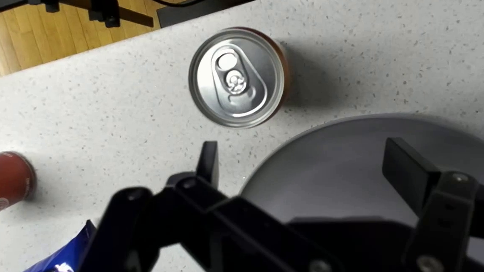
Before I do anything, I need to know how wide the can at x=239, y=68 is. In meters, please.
0.056 m.
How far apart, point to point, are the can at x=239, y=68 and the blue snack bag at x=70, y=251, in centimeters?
26.9 cm.
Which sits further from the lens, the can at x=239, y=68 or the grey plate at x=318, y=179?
The grey plate.
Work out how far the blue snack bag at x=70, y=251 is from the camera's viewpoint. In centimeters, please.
30.3 cm.
